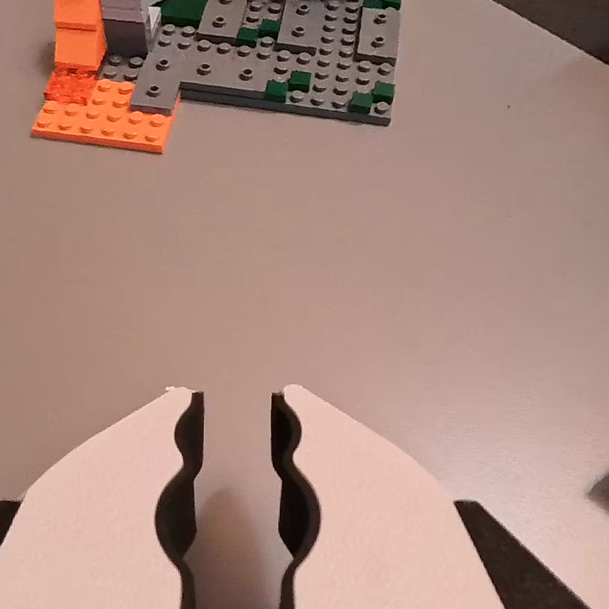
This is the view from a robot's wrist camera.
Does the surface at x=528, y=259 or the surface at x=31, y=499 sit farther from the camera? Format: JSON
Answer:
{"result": "surface at x=528, y=259"}
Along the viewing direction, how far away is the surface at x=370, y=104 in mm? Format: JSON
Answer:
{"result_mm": 261}
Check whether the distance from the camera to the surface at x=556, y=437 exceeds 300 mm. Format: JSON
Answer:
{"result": false}
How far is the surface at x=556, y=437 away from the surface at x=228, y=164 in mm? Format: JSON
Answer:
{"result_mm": 145}
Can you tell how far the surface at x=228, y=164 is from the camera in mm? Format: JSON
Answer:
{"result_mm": 242}
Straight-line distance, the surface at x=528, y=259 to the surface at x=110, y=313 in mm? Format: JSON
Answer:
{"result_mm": 139}
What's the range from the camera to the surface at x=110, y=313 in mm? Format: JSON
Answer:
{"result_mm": 193}
